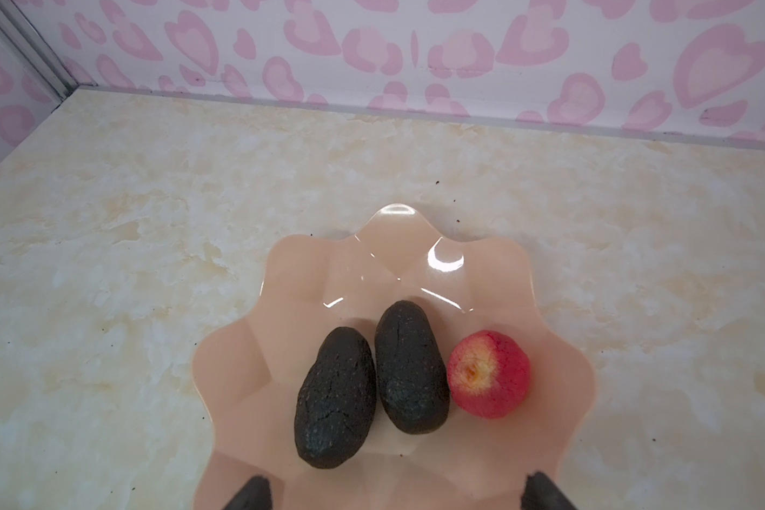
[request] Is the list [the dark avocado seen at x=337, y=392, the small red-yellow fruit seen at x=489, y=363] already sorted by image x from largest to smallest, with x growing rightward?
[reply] no
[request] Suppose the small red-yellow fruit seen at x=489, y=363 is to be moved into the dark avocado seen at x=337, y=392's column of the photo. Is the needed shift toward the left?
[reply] yes
